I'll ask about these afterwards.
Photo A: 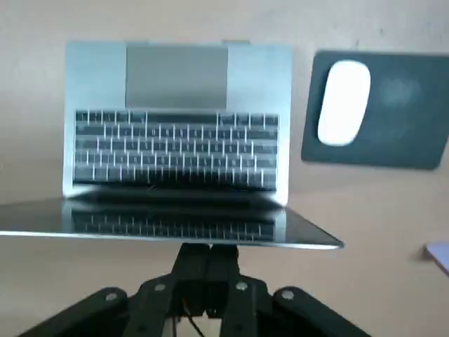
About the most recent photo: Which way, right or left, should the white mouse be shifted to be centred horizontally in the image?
left
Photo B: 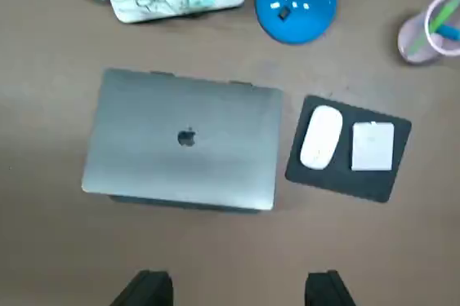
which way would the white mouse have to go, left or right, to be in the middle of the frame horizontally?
left
